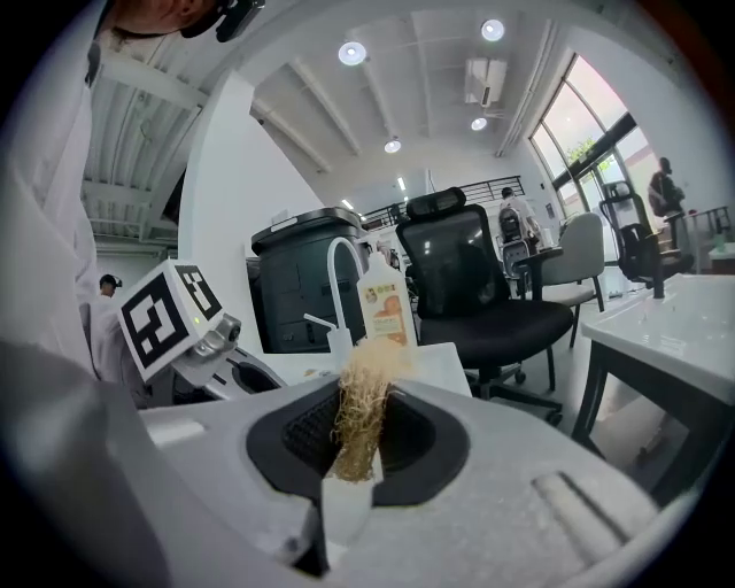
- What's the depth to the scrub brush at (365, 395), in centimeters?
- About 8.0 centimeters.
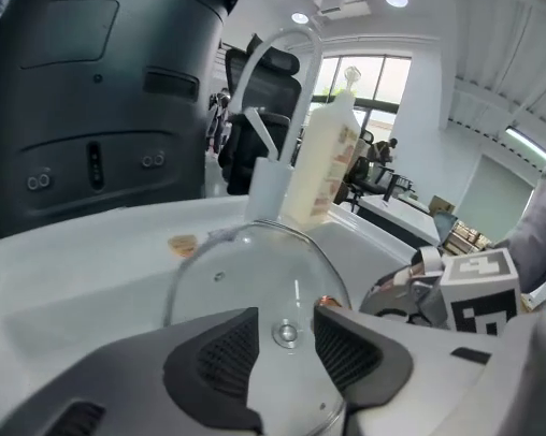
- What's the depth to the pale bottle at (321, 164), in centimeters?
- About 27.0 centimeters.
